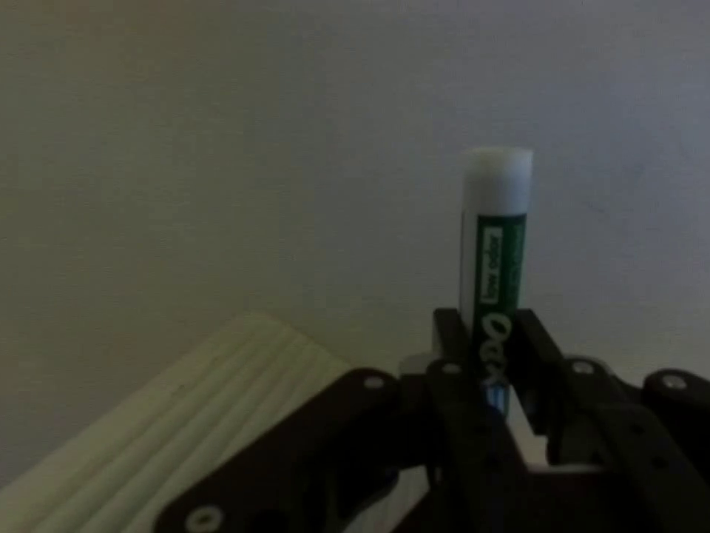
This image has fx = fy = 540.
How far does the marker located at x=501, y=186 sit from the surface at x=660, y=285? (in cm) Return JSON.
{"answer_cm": 10.9}

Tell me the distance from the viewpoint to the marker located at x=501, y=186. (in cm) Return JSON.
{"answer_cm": 14.3}

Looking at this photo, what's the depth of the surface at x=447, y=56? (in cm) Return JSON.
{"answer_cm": 20.2}

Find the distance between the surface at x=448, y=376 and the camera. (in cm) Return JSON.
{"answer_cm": 12.3}

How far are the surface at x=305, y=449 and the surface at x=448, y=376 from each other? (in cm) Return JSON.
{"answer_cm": 4.0}

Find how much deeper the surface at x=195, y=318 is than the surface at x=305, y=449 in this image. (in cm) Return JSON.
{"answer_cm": 15.3}

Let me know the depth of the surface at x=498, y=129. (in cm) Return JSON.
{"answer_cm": 20.5}

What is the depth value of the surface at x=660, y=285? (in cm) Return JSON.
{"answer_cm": 20.8}

